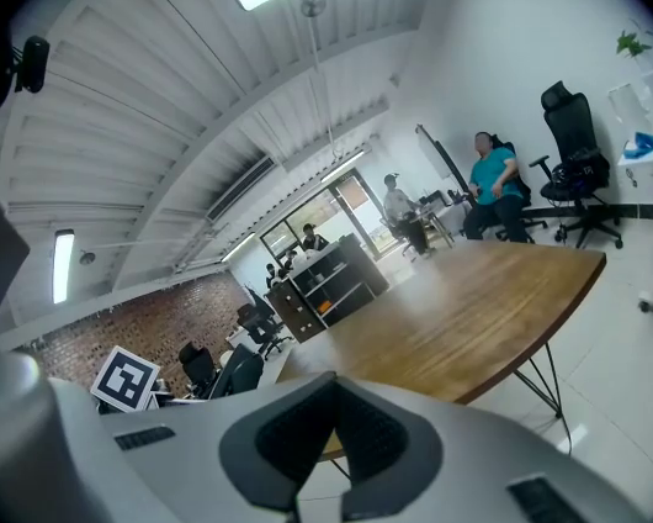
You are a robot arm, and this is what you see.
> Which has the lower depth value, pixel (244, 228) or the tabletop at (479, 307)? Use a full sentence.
Between the tabletop at (479, 307) and pixel (244, 228), the nearer to the camera turns out to be the tabletop at (479, 307).
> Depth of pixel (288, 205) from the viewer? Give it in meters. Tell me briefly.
Pixel (288, 205) has a depth from the camera of 4.336m.
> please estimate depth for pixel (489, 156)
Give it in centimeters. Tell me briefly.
The camera is separated from pixel (489, 156) by 135.7cm.
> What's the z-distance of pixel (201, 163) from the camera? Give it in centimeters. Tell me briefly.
In this image, the depth of pixel (201, 163) is roughly 193.7cm.
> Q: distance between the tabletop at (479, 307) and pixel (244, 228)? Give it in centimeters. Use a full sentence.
The real-world distance between the tabletop at (479, 307) and pixel (244, 228) is approximately 475.7cm.
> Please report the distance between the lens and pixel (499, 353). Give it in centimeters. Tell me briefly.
From the lens, pixel (499, 353) is about 20.2cm away.
